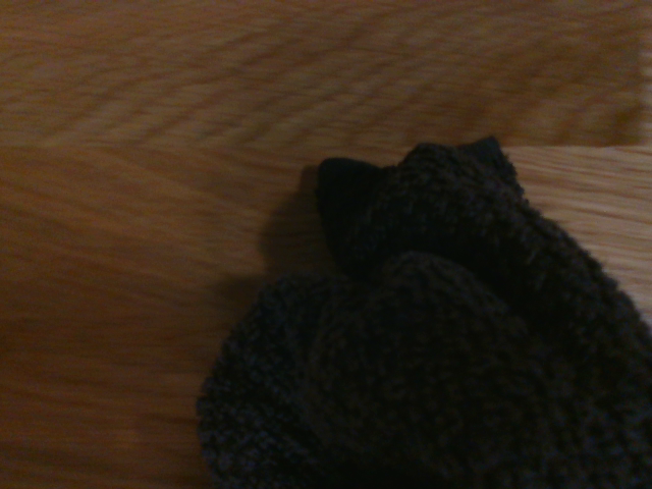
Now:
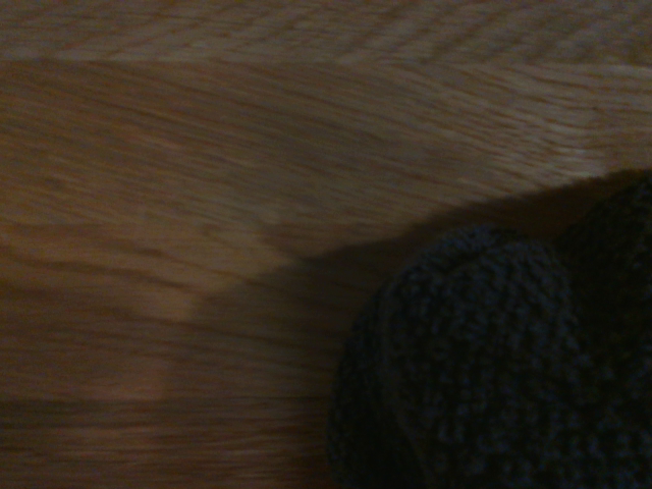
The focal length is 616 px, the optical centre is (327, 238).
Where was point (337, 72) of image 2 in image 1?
[35, 155]
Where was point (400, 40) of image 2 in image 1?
[104, 121]
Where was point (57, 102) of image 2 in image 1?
out of view
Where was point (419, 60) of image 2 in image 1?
[121, 142]
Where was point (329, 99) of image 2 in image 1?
[24, 182]
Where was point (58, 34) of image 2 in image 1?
out of view
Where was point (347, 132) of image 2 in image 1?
[40, 217]
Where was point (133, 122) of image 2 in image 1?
out of view
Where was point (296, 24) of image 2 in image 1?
out of view
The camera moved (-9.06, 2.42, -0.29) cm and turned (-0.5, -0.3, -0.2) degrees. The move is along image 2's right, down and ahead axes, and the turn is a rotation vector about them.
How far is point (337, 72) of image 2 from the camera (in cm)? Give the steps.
Same point in image 1: (35, 155)
Lens distortion: small
Without the rotation = (35, 155) rotated by (0.5, 0.3, 0.2) degrees = (39, 149)
Shift in x = 39 − 337 = -298 px
Pixels from centre = 39 − 327 = -288 px
Depth = (focal length × move right − pixels from centre × move ahead) / shift = (616 × (-9.06) − (-288) × (-0.29)) / (-298) = (-5580.96 − 83.52) / (-298) = -5664.48 / (-298) = 19.0 cm
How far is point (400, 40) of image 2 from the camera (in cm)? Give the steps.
Same point in image 1: (104, 121)
Lens distortion: small
Without the rotation = (104, 121) rotated by (0.5, 0.3, 0.2) degrees = (108, 115)
Shift in x = 108 − 400 = -292 px
Pixels from centre = 108 − 327 = -219 px
Depth = (focal length × move right − pixels from centre × move ahead) / shift = (616 × (-9.06) − (-219) × (-0.29)) / (-292) = (-5580.96 − 63.51) / (-292) = -5644.47 / (-292) = 19.3 cm
